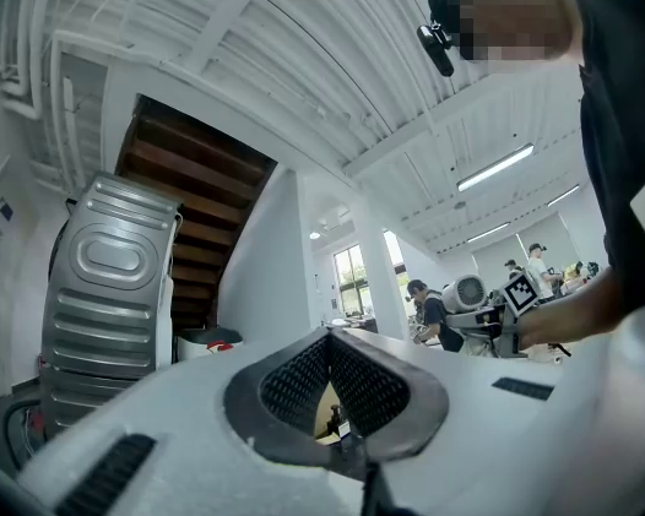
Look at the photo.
Depth check: is pixel x=451, y=270 in front of pixel x=212, y=118 from the camera's point of view?
Options: Yes | No
No
For this image, determine the depth of pixel x=202, y=308.
Options: 1.52m | 4.93m | 2.25m | 3.33m
2.25m
Checking: how far is pixel x=276, y=282 from pixel x=191, y=188?
Options: 0.74m | 1.15m
1.15m
What depth does the camera see pixel x=180, y=228 at?
Options: 1.50m | 0.90m | 0.54m
1.50m
Estimate depth: pixel x=205, y=294.
Options: 9.78m | 0.99m | 2.12m | 4.56m
2.12m
